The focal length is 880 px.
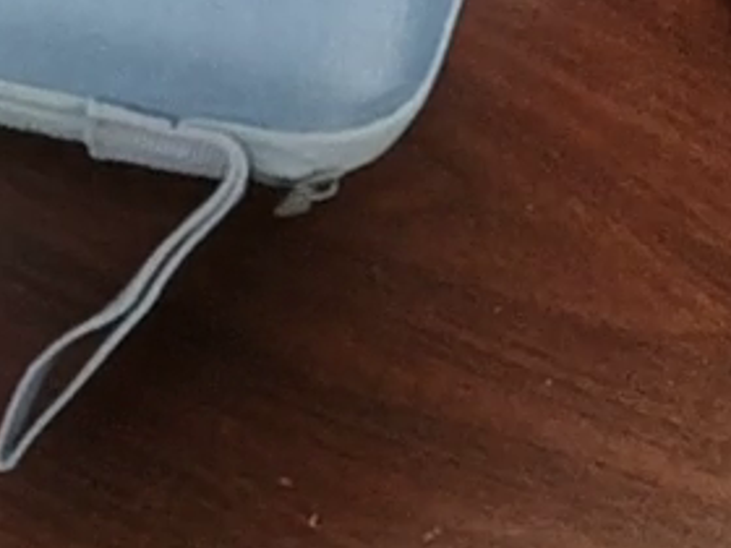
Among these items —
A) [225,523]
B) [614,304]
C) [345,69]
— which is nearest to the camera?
[345,69]

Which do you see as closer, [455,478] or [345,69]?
[345,69]

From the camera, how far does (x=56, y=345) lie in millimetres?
158

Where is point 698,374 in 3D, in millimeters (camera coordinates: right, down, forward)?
(75, 22, 188)

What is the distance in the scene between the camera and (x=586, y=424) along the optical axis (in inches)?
7.10

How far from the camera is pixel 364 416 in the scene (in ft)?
0.558

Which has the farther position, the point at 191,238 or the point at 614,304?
the point at 614,304

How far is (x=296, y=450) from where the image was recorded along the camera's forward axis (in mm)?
166

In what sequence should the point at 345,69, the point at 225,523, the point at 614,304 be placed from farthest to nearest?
the point at 614,304 > the point at 225,523 > the point at 345,69

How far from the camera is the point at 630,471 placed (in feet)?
0.595

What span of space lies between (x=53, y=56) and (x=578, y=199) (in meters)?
0.114

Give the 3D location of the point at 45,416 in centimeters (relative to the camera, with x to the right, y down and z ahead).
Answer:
(-6.0, 2.7, 15.6)

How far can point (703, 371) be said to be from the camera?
189 millimetres

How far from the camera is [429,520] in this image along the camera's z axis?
17.0 cm

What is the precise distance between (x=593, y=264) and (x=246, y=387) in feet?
0.257

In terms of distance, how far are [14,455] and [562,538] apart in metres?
0.111

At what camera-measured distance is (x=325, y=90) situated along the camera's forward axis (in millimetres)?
131

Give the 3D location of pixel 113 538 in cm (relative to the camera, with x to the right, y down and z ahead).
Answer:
(-4.7, 5.0, 15.6)

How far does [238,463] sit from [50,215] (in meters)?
0.060

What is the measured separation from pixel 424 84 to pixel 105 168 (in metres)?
0.065

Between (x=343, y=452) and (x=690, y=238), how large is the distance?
0.093 metres

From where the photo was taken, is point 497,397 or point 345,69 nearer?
point 345,69

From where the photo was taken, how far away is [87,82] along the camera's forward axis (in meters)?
0.127
